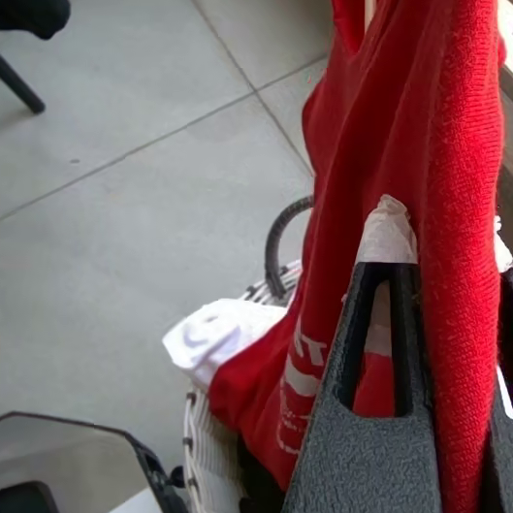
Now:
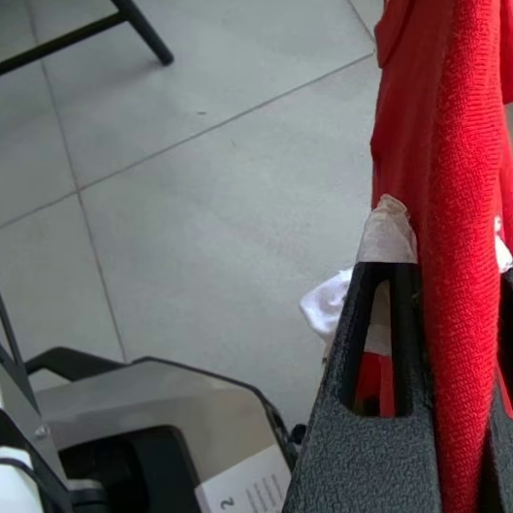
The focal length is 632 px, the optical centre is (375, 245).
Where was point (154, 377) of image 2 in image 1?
[21, 433]
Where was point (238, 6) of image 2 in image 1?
[109, 52]
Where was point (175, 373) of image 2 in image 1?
[40, 427]
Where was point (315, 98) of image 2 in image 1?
[192, 140]
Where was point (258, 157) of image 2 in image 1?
[136, 201]
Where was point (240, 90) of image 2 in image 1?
[115, 136]
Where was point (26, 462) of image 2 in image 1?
out of view
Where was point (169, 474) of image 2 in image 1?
out of view
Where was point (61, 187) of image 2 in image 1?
out of view
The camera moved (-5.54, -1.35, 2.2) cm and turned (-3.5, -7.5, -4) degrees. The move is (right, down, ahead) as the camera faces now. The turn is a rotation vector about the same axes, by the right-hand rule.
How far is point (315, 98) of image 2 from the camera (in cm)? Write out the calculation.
In image 1: (192, 140)
Lens distortion: small
Corrected for the turn = (192, 140) rotated by (3.5, 7.5, 4) degrees = (286, 94)
Disparity in x = 286 − 315 = -29 px
Pixels from centre = 286 − 375 = -89 px
Depth = (focal length × move right − pixels from centre × move ahead) / disparity = (632 × (-5.54) − (-89) × 2.2) / (-29) = (-3501.28 − (-195.8)) / (-29) = -3305.48 / (-29) = 114.0 cm
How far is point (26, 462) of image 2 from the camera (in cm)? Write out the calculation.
In image 1: out of view, so can't triangulate
Estimated depth ≈ 46.3 cm
